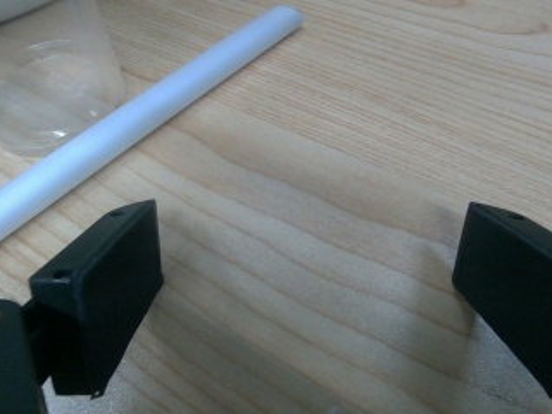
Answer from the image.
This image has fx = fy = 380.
Operator: Determine whether the white tube seen at column 119, row 112 is located at a distance greater than 30 centimeters from the camera. Yes or no?
Robot: No.
Operator: What's the range from the camera to the spot at pixel column 356, row 333? A rough figure will do. Answer in a sentence.
Robot: Seen from the camera, the spot at pixel column 356, row 333 lies at a depth of 10 centimeters.
Operator: Tell me the distance from the viewpoint to the spot at pixel column 537, row 107. A rough figure will do. Answer in a sentence.
Robot: From the lens, the spot at pixel column 537, row 107 is about 13 centimeters away.
Operator: If you measured from the camera, would the spot at pixel column 228, row 292 or the spot at pixel column 319, row 61 be closer? Answer in a sentence.
Robot: For the spot at pixel column 228, row 292 versus the spot at pixel column 319, row 61, closer to the camera is the spot at pixel column 228, row 292.
Operator: What's the depth to the spot at pixel column 418, row 376? A rough figure will do. Answer in a sentence.
Robot: In this image, the depth of the spot at pixel column 418, row 376 is roughly 9 centimeters.
